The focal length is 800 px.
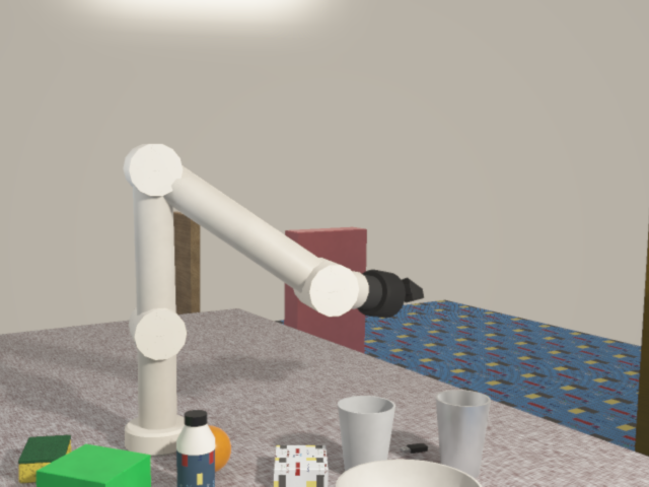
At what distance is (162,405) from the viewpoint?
3.948 ft

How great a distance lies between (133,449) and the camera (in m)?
1.196

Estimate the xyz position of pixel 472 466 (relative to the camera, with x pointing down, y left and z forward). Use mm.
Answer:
(313, -208, 1120)

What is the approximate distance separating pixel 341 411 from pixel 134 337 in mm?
322

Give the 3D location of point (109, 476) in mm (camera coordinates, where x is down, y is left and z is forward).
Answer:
(278, 257, 953)

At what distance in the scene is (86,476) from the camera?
0.952 meters

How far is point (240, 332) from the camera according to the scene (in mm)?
2009

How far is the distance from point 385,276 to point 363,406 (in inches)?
8.38

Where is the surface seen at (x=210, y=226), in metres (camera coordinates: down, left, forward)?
(-0.024, 0.167, 1.169)

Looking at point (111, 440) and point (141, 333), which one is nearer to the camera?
point (141, 333)

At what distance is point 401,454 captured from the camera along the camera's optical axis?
121.5 centimetres

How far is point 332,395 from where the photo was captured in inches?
59.17

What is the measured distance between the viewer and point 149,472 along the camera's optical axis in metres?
1.024

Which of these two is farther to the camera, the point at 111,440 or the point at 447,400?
the point at 111,440

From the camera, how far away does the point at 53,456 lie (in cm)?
110.1

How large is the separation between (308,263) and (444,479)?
35.8cm

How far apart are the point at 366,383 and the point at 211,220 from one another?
581 mm

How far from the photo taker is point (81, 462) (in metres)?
0.995

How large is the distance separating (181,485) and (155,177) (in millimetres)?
428

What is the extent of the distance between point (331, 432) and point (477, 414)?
29.2 cm
